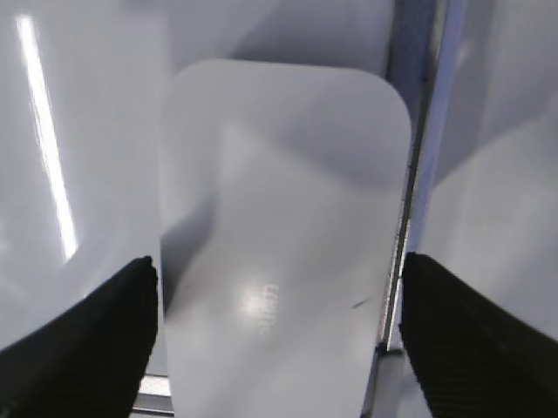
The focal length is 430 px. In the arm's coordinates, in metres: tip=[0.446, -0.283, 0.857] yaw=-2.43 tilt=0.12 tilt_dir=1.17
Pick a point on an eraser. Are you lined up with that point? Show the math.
Eraser: at (279, 245)
Going straight down, the gripper lands at: (276, 282)
Offset right in the image ≈ 0.002 m
Offset up in the image ≈ 0.017 m
Image right, in the arm's axes = (cos(yaw), sin(yaw)) = (cos(-2.43), sin(-2.43)) = (-0.757, -0.653)
Image up, in the arm's axes = (-sin(yaw), cos(yaw)) = (0.653, -0.757)
Move = offset right * image right + offset up * image up = 0.002 * (-0.757, -0.653) + 0.017 * (0.653, -0.757) = (0.010, -0.014) m
Goal = tip + move = (0.446, -0.283) + (0.010, -0.014) = (0.456, -0.297) m
Length of the move = sqrt(0.010^2 + (-0.014)^2) = 0.017 m
Lined up (within 0.02 m)? 0.017 < 0.02, so yes
